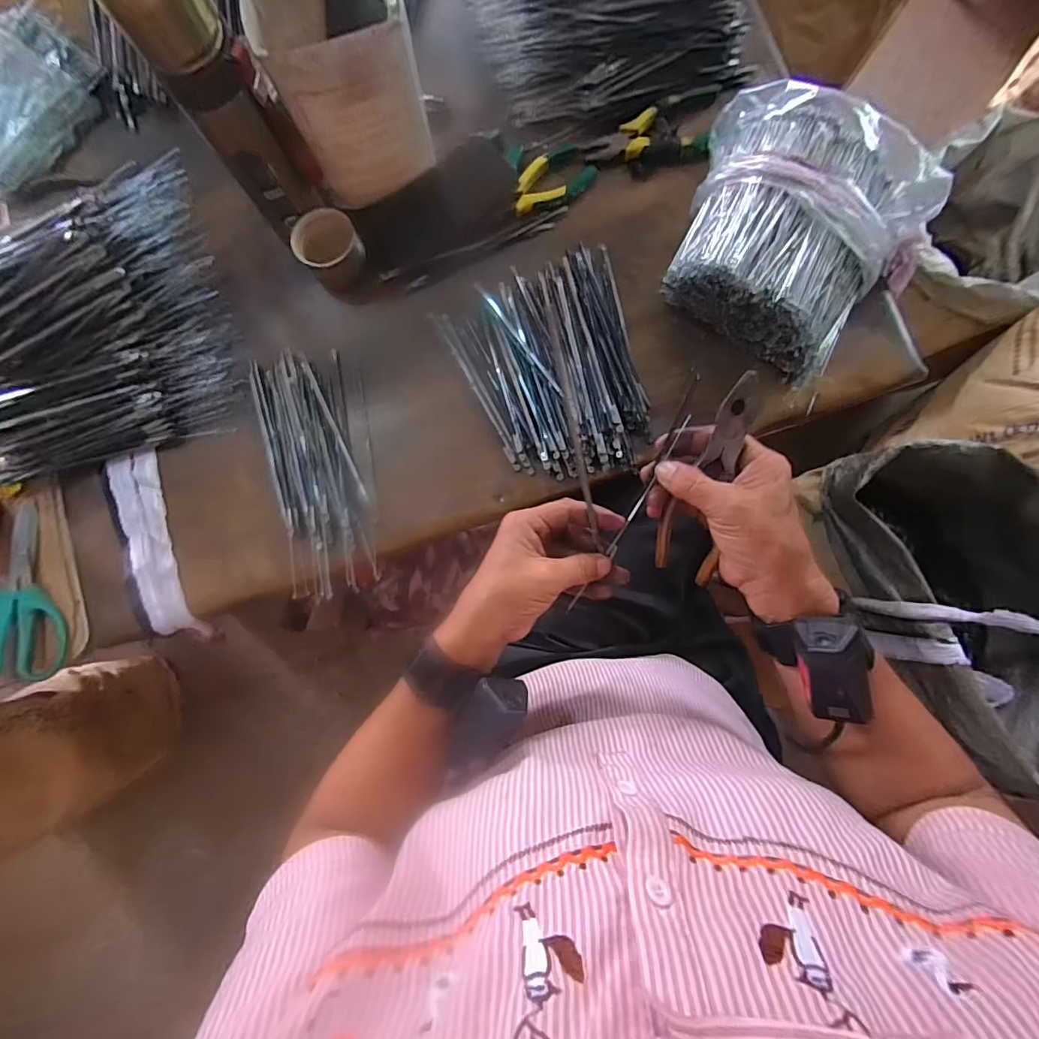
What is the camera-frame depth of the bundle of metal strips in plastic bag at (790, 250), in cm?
44.6
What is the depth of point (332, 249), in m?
0.47
